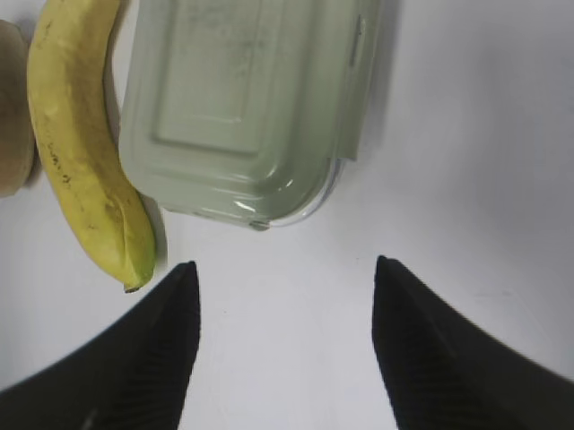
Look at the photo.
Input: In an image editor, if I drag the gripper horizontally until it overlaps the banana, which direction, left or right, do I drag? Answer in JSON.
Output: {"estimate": "left"}
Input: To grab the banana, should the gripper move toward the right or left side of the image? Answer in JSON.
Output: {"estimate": "left"}
